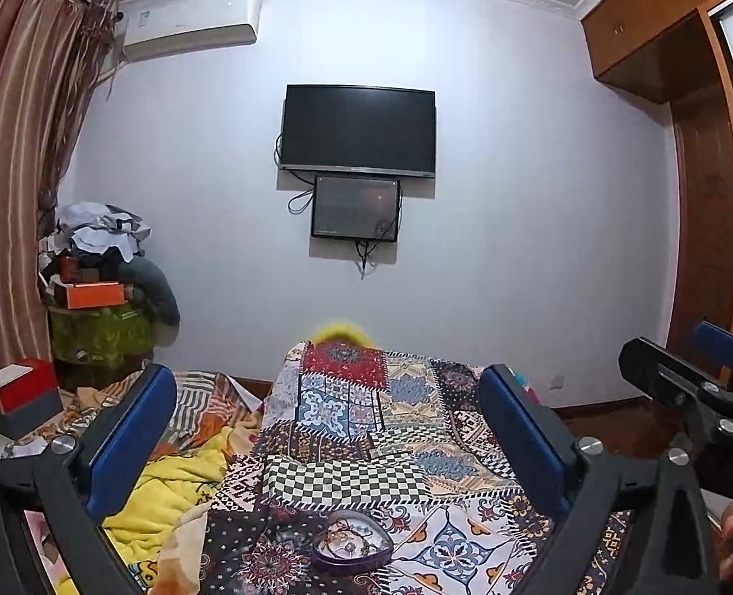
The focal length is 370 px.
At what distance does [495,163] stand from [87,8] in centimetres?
259.9

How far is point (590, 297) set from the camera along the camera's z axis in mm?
1792

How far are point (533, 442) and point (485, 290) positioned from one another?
1.765 metres

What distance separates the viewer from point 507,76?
62.93 inches

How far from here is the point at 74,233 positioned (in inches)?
49.99

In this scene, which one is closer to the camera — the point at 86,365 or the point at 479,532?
the point at 479,532

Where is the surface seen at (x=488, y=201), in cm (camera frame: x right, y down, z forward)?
(61.3, -46.1, 169.8)

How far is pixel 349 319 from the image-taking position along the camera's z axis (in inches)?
70.13

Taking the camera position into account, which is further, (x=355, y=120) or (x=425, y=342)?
(x=425, y=342)

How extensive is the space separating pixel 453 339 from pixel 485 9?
1887mm

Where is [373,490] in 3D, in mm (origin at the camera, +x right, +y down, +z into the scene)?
(17, 298, 507)

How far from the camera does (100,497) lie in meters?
0.063

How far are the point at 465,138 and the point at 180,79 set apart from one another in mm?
1576

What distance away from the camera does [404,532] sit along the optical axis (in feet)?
1.433

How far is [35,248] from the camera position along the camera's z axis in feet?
4.031

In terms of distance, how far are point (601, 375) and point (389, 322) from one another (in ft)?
4.622

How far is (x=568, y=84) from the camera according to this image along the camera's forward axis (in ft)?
5.278

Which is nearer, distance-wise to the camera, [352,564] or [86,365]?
[352,564]

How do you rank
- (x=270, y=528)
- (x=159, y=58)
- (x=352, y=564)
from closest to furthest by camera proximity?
(x=352, y=564), (x=270, y=528), (x=159, y=58)

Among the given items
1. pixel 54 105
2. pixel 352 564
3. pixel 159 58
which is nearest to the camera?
pixel 352 564

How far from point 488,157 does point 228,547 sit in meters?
1.829

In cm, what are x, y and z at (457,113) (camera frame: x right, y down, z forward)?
(48.2, -90.8, 162.7)

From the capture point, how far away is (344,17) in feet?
5.008
